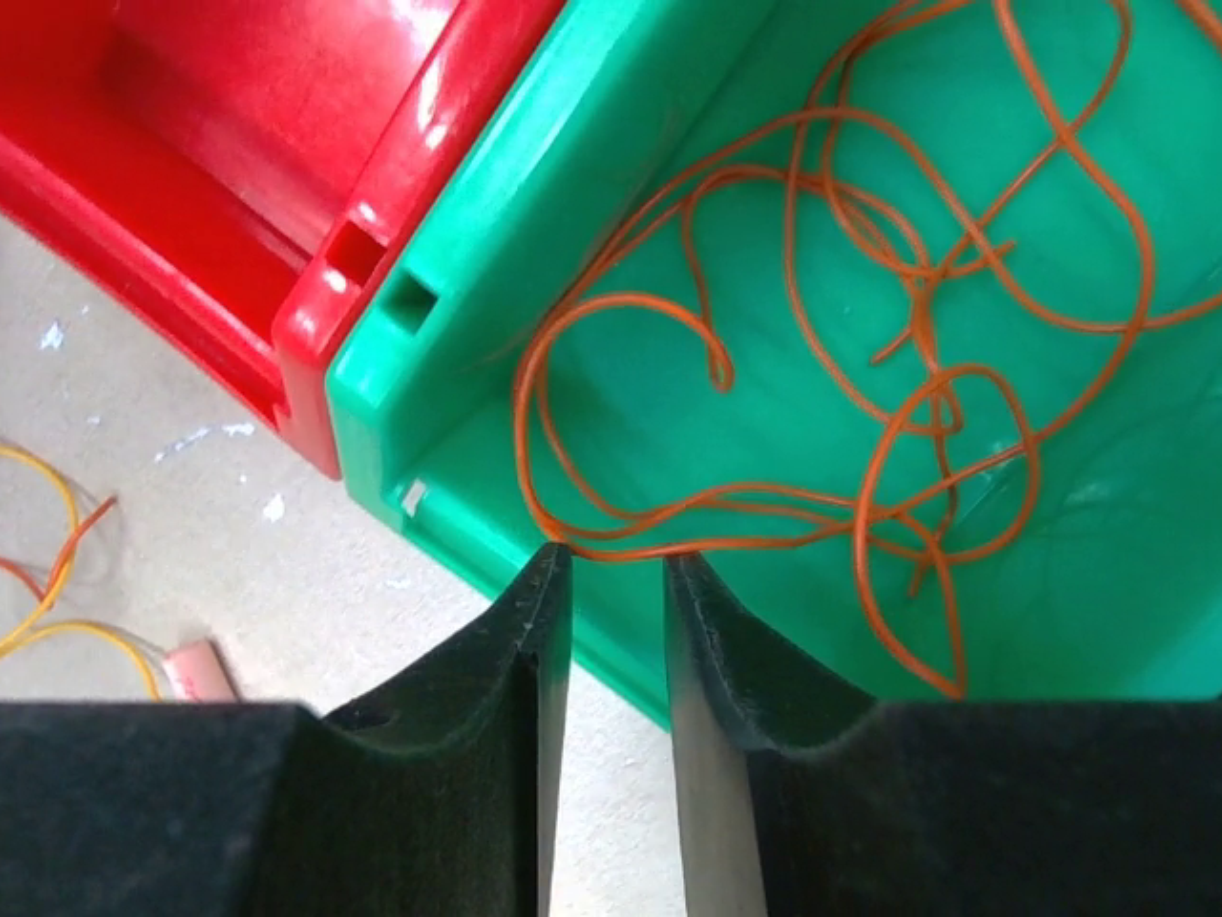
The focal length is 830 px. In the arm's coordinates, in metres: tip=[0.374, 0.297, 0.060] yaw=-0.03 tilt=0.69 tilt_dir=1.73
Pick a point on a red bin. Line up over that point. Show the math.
Red bin: pixel (218, 142)
Where the gripper would land: (638, 512)
Gap right in the image ~ -0.099 m
Gap up in the image ~ 0.080 m
Image right, in the arm's axes = (cos(yaw), sin(yaw)) = (cos(-0.03), sin(-0.03)) = (1.000, -0.030)
Image up, in the arm's axes = (-sin(yaw), cos(yaw)) = (0.030, 1.000)
Move = gap right * image right + gap up * image up = -0.099 * (1.000, -0.030) + 0.080 * (0.030, 1.000) = (-0.097, 0.083) m
Target = tip + move = (0.374, 0.297) + (-0.097, 0.083) = (0.277, 0.380) m
Length of the move = sqrt((-0.097)**2 + 0.083**2) = 0.128 m
Lined up to begin with (within 0.02 m)? 0.128 >= 0.02, so no
